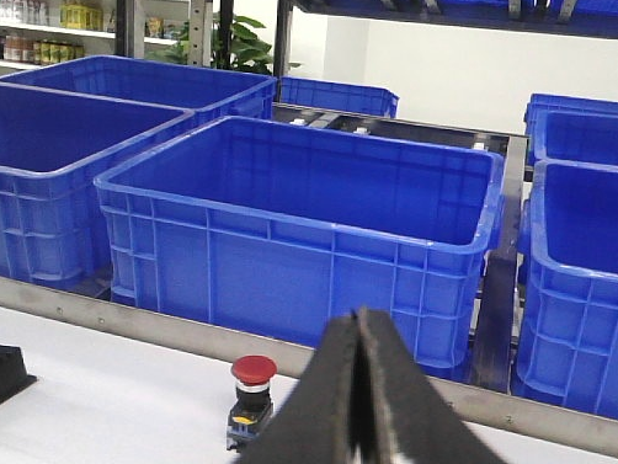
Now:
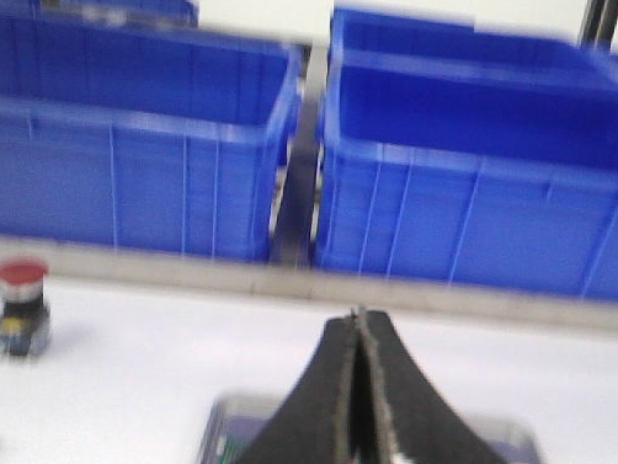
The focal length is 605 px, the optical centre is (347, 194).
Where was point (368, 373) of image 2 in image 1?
on the gripper
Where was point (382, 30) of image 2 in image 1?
[588, 132]
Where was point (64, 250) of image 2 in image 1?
[282, 342]
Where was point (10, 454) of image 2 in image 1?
out of view
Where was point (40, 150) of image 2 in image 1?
[272, 253]
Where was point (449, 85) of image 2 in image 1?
out of view
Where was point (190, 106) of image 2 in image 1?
[394, 207]
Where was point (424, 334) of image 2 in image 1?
out of view
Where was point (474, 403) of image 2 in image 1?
out of view
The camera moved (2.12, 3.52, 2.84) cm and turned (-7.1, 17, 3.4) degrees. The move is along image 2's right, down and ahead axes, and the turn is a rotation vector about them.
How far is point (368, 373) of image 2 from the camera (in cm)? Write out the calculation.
In image 1: it moves with the camera, so can't triangulate
Depth: about 9.0 cm
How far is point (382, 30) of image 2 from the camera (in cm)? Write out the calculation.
In image 1: (588, 132)
Lens distortion: small
Corrected for the turn = (588, 132) rotated by (7.1, -17, -3.4) degrees = (394, 53)
Parallax in y = 53 - 30 = 23 px
Pixels from centre = 53 - 194 = -141 px
Depth = (focal length * move down - pixels from centre * move ahead) / parallax = (605 * 3.52 - (-141) * 2.84) / 23 = (2129.6 - (-400.44)) / 23 = 2530.04 / 23 = 110.0 cm
